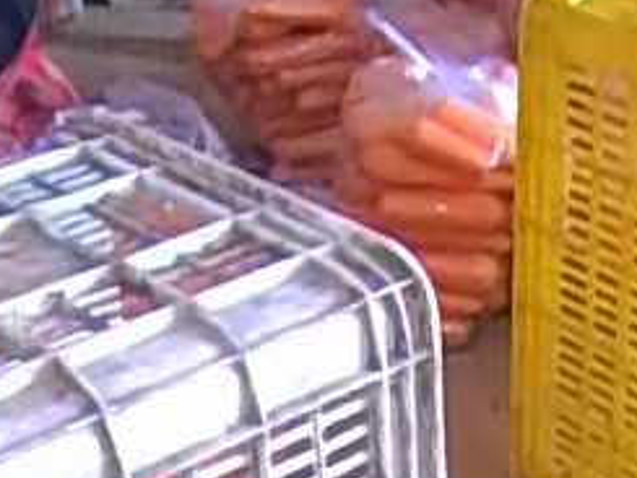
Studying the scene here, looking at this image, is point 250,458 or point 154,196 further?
point 154,196

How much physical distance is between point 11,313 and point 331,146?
127.4 centimetres

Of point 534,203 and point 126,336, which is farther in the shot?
point 534,203

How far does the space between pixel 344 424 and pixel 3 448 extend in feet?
0.610

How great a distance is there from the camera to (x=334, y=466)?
82.9 cm

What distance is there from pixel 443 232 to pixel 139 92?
41.7 cm

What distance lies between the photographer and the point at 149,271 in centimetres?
85.0

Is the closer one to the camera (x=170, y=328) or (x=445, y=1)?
(x=170, y=328)

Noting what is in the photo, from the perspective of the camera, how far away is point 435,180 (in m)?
1.729

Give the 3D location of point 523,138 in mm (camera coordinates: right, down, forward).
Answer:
(183, -90, 1369)

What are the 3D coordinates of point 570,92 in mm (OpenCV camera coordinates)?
(210, -123, 1273)

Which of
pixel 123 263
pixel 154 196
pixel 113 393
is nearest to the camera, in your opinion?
pixel 113 393

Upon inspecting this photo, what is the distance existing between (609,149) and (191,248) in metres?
0.523

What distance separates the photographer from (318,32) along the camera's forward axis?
7.125 ft

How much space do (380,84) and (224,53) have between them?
503mm

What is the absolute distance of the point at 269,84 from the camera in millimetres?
2193

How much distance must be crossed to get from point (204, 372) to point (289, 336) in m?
0.051

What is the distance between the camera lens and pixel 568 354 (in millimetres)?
1395

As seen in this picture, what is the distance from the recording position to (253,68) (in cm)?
222.8

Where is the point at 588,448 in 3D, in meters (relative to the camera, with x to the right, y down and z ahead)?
(0.249, 0.193, 1.408)

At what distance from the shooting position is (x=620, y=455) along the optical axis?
1.391 meters

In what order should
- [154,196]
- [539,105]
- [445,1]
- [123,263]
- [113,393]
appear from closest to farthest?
[113,393]
[123,263]
[154,196]
[539,105]
[445,1]

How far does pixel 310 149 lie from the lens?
213.0cm
